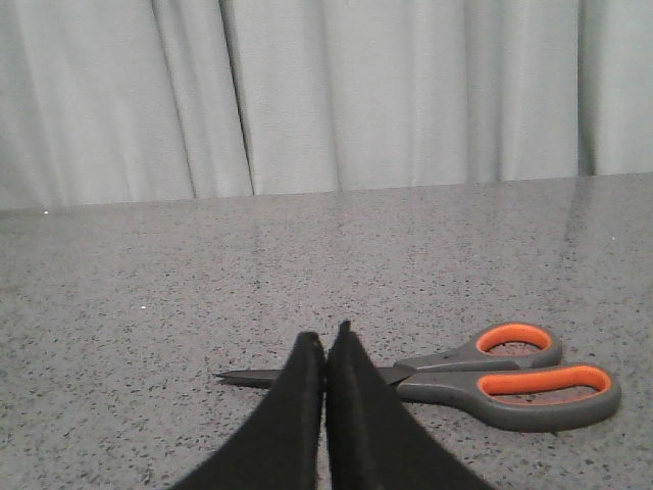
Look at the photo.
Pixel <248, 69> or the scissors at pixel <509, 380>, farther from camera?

Pixel <248, 69>

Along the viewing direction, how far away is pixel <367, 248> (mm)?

440 mm

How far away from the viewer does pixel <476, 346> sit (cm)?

27.8 cm

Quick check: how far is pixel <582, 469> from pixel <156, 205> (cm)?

51.0 cm

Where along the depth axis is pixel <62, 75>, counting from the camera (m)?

0.567 m

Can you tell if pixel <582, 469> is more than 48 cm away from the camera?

No

